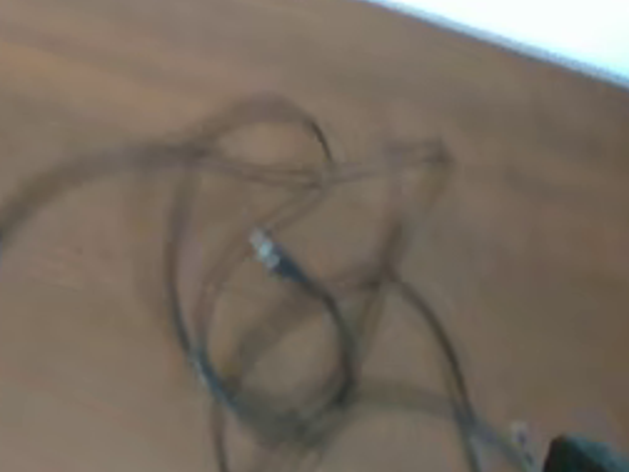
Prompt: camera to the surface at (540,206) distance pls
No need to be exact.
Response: 56 cm

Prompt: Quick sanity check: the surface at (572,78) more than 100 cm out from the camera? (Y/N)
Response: N

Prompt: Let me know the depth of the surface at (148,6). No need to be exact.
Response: 50 cm

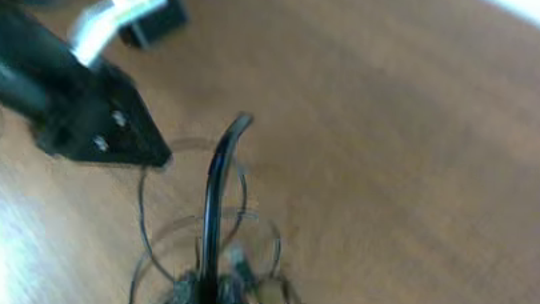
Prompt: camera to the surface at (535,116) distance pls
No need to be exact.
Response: 46 cm

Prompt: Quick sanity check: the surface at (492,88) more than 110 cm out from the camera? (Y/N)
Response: N

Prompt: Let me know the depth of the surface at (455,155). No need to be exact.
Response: 44 cm

